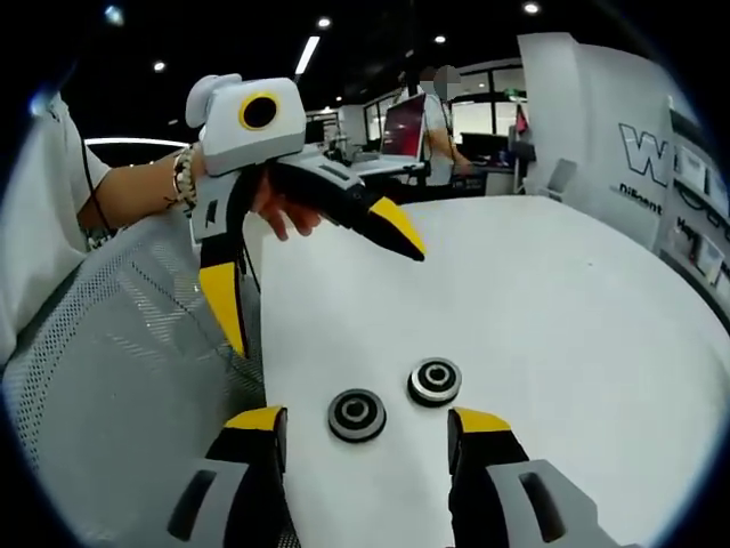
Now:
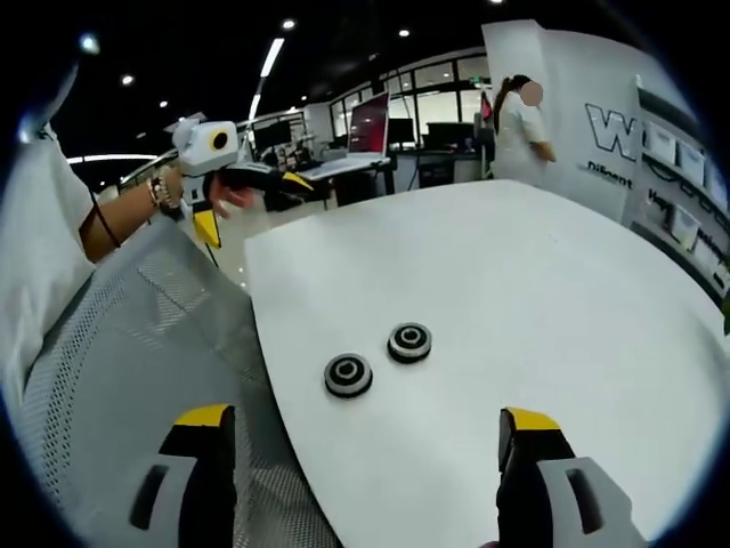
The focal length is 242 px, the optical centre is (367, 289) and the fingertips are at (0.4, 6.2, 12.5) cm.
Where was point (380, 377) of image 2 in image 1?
[395, 421]
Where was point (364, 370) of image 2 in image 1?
[377, 412]
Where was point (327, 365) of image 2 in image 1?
[333, 401]
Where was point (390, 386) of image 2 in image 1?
[406, 432]
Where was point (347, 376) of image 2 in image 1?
[355, 418]
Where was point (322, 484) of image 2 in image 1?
[312, 530]
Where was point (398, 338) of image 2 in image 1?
[422, 376]
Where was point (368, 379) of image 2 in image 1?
[381, 423]
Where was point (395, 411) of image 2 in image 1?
[408, 460]
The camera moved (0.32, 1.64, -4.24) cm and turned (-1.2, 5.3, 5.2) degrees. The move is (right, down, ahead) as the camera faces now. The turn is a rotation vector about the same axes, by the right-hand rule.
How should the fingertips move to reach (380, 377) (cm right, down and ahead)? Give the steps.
Match in image 1: (395, 421)
Lens distortion: too large to triangulate
Estimated depth ~ 21.8 cm
Right of the camera ~ 1.2 cm
Down from the camera ~ 8.3 cm
Offset = (right, down, depth) - fingertips = (1.2, 8.3, 21.8) - (0.4, 6.2, 12.5) = (0.8, 2.1, 9.3) cm
Is that point where the fingertips would close? no
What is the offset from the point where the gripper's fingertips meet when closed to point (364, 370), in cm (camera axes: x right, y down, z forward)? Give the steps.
Match in image 1: (377, 412)
Lens distortion: too large to triangulate
Estimated depth ~ 20.8 cm
Right of the camera ~ -0.3 cm
Down from the camera ~ 7.2 cm
Offset = (right, down, depth) - fingertips = (-0.3, 7.2, 20.8) - (0.4, 6.2, 12.5) = (-0.7, 1.0, 8.3) cm
Is that point where the fingertips would close? no
